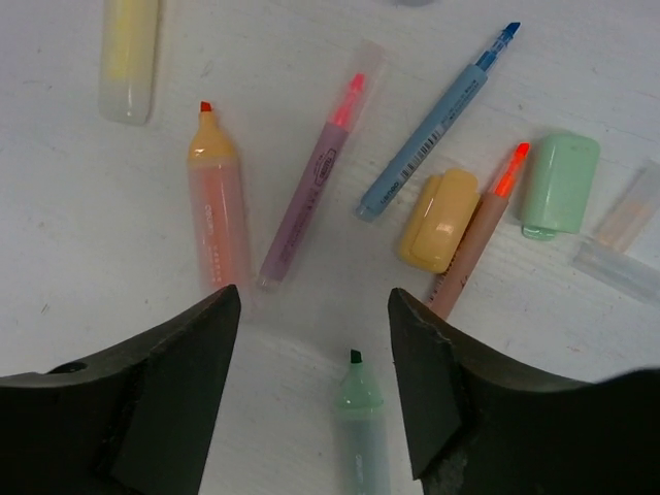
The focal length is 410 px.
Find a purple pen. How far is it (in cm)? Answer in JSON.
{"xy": [340, 124], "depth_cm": 18.2}
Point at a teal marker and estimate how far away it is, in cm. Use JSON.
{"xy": [358, 404], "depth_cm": 18.6}
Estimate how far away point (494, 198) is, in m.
0.174
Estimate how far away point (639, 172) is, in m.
0.176
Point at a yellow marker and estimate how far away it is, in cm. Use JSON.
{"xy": [448, 201], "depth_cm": 17.0}
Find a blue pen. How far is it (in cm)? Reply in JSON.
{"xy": [466, 87], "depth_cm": 17.2}
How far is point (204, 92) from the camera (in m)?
0.193
